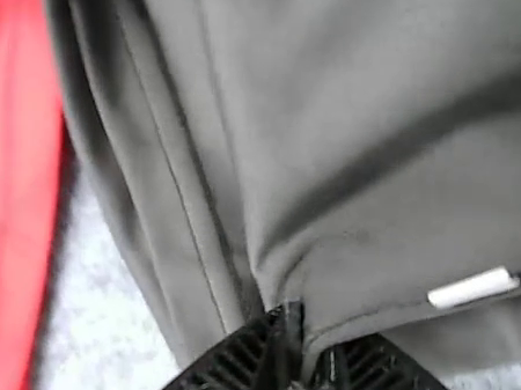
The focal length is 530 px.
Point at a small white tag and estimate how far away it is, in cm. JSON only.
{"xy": [472, 289], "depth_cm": 13.4}
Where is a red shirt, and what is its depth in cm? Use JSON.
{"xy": [7, 195], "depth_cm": 13.1}
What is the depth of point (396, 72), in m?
0.134
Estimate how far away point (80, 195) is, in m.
0.142
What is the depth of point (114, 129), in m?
0.144
